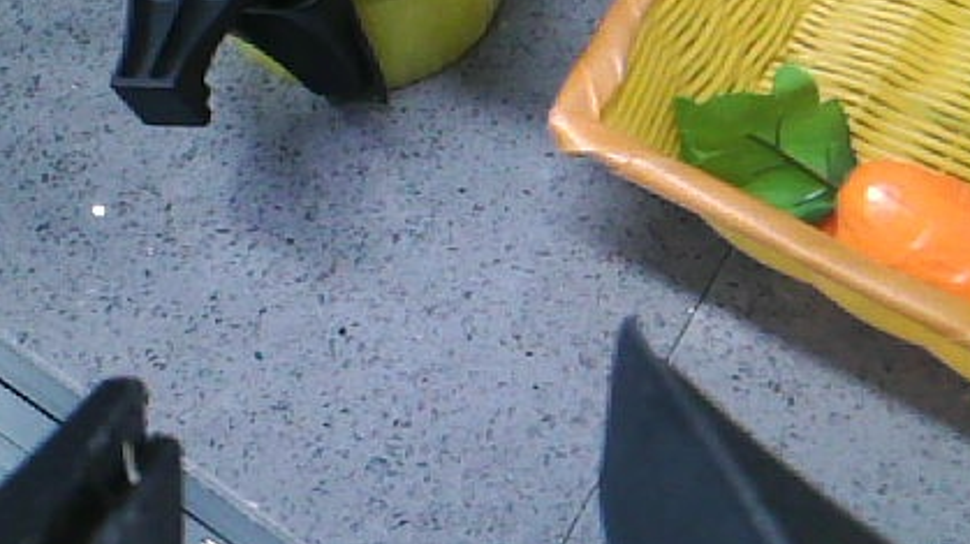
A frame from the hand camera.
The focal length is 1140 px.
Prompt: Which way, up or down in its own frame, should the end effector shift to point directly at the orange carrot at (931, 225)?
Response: Down.

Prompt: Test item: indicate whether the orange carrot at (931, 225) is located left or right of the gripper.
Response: right

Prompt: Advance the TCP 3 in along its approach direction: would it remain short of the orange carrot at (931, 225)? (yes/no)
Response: Yes.

